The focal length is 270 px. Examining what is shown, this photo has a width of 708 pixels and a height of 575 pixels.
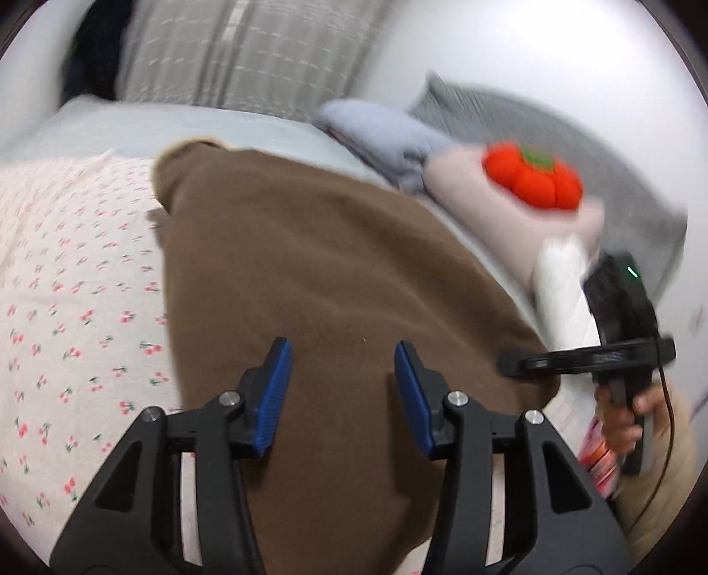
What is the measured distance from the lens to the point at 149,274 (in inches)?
8.55

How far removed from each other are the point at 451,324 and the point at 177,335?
0.166 metres

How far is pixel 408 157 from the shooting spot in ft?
2.604

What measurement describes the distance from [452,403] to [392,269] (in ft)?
0.393

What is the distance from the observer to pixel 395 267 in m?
0.183

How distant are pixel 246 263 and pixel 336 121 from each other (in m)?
1.201

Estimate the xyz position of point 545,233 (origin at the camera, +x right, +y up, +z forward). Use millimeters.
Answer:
(491, 114, 519)

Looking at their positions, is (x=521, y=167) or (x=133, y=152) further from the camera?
(x=521, y=167)

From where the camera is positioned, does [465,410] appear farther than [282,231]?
No

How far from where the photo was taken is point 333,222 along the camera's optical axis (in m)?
0.194

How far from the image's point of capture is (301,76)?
1762mm

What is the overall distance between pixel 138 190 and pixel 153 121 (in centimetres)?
58.5

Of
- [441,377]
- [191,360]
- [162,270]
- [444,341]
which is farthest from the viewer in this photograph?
[162,270]

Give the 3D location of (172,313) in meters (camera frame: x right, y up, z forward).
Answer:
(-0.093, -0.018, 0.126)

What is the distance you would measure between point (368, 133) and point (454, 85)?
90.5 centimetres

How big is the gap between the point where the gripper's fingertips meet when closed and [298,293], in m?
0.041

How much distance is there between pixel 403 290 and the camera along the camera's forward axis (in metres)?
0.170

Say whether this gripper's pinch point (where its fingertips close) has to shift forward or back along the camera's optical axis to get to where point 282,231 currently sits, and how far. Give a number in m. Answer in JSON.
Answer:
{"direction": "forward", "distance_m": 0.047}

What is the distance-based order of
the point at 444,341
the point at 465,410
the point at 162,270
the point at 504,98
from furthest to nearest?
the point at 504,98 > the point at 162,270 > the point at 444,341 > the point at 465,410

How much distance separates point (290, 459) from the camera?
0.281 ft

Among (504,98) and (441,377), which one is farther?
(504,98)

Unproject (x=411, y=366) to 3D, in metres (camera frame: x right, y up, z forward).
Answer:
(0.025, -0.031, 0.094)

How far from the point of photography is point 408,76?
161.4cm

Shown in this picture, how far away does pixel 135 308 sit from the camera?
0.185 meters

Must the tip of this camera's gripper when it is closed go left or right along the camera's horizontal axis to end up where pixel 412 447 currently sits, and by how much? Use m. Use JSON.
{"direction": "right", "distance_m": 0.031}

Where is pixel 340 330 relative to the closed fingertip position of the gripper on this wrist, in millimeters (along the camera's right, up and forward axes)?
(-1, 9, 7)

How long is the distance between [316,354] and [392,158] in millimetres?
836
